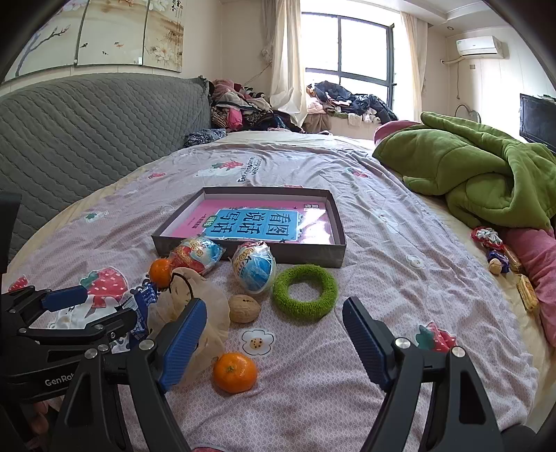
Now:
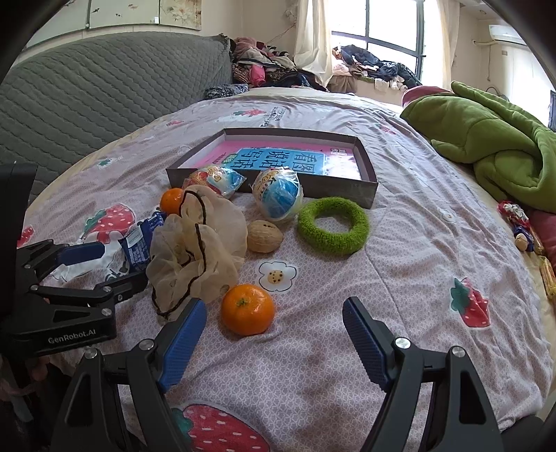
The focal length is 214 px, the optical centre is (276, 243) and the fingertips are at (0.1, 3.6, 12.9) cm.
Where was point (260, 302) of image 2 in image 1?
[245, 368]
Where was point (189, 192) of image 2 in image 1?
[176, 275]
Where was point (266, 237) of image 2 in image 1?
[246, 311]
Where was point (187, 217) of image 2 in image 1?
[176, 294]
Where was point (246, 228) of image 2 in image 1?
[228, 306]
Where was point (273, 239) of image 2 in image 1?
[252, 312]
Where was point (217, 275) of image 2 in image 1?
[207, 347]
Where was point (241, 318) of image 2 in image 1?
[230, 380]
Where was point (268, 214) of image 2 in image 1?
[246, 286]
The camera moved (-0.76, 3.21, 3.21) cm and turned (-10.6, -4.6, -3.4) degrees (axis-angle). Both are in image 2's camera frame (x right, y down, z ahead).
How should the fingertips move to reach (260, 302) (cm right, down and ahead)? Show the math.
Match in image 1: (245, 368)
Lens distortion: too large to triangulate
Depth ~ 14.0 cm
Right of the camera = (x - centre x) * depth / focal length = (260 - 276) * 14.0 / 214 = -1.0 cm
Down from the camera = (y - centre y) * depth / focal length = (302 - 243) * 14.0 / 214 = 3.9 cm
From the fingertips = (right, down, depth) - fingertips = (-1.0, 3.9, 14.0) - (0.1, 3.6, 12.9) = (-1.1, 0.3, 1.1) cm
Would closing now pinch that exact spot? maybe
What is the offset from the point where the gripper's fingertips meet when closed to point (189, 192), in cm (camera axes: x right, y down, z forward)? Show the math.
Match in image 1: (176, 275)
Lens distortion: too large to triangulate
Depth ~ 16.7 cm
Right of the camera ~ -7.4 cm
Down from the camera ~ -4.3 cm
From the fingertips = (right, down, depth) - fingertips = (-7.4, -4.3, 16.7) - (0.1, 3.6, 12.9) = (-7.5, -7.9, 3.8) cm
Would closing now pinch that exact spot? no
